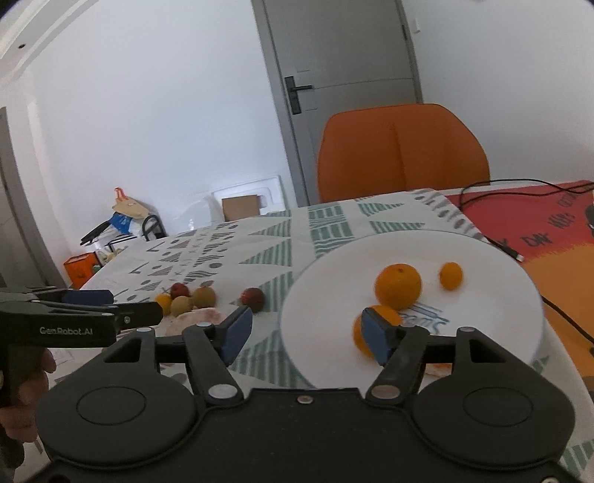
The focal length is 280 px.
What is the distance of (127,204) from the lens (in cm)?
164.3

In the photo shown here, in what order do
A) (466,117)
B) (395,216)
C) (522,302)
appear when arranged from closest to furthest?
(522,302)
(395,216)
(466,117)

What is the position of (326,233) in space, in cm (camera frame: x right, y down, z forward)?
(3.0, -1.7, 38.7)

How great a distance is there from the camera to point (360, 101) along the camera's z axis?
1440 mm

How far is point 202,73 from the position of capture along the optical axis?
53.85 inches

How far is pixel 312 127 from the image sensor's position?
4.996ft

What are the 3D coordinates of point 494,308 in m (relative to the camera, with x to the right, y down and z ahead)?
(0.152, 0.051, 0.182)

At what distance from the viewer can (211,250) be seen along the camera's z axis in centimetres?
42.0

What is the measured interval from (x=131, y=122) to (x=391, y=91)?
66.74 inches

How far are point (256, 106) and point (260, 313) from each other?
151.7 cm

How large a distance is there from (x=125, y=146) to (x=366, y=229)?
1.915m

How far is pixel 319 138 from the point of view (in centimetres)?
154.8

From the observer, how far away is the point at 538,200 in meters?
0.361

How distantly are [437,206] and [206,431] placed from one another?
41.4 cm

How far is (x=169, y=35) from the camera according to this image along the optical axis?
1.229 metres

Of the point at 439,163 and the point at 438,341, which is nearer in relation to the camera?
the point at 438,341

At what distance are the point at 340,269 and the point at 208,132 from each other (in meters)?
1.605

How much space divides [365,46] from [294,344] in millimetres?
1682

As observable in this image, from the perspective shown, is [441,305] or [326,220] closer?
[441,305]

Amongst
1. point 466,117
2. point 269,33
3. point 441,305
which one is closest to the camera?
point 441,305

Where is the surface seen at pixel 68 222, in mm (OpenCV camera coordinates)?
(-2143, -207, 1819)

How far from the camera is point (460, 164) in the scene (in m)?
0.629
